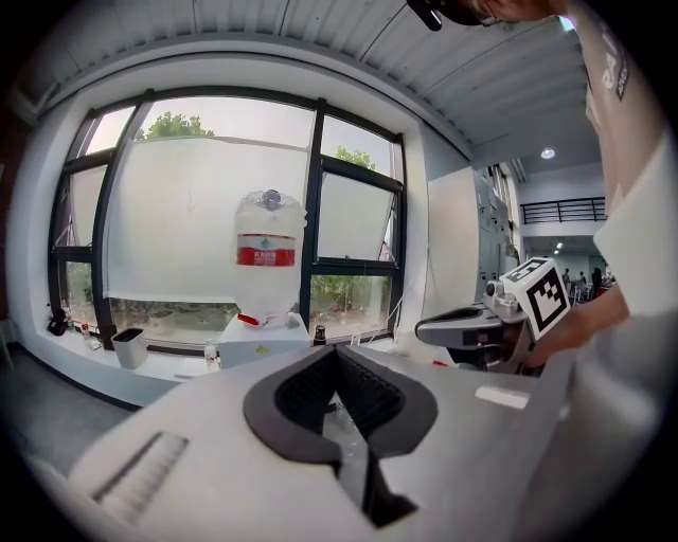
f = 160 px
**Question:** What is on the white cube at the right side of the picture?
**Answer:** Black-and-white square marker patterns

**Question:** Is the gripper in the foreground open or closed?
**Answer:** Closed at the tips

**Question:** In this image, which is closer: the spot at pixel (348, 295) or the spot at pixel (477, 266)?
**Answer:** The spot at pixel (477, 266)

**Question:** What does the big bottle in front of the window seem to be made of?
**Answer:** It seems to be made of clear plastic.

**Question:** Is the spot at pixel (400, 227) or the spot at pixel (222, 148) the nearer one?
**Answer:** The spot at pixel (222, 148)

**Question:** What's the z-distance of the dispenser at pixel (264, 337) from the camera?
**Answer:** 0.5 metres

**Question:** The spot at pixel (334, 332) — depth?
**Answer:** 1.4 metres

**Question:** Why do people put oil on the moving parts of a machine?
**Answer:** Oil reduces friction, so the parts move smoothly and wear out more slowly.

